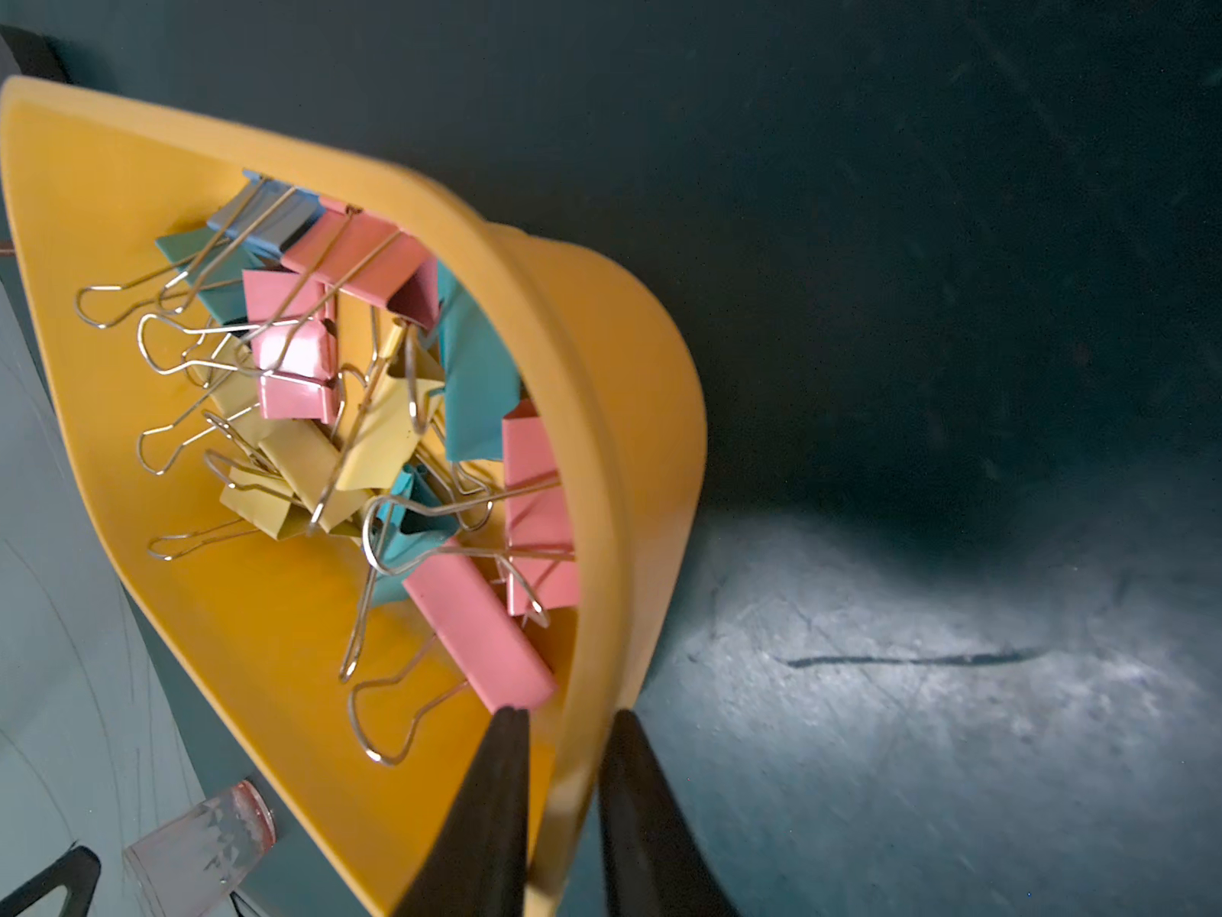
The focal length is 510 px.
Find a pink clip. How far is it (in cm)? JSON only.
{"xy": [509, 676], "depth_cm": 14.3}
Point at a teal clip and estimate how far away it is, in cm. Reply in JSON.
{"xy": [483, 383], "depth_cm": 12.4}
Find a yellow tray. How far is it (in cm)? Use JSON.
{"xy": [117, 170], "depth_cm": 15.8}
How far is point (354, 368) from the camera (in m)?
0.164
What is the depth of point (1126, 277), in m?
0.076
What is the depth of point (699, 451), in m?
0.118
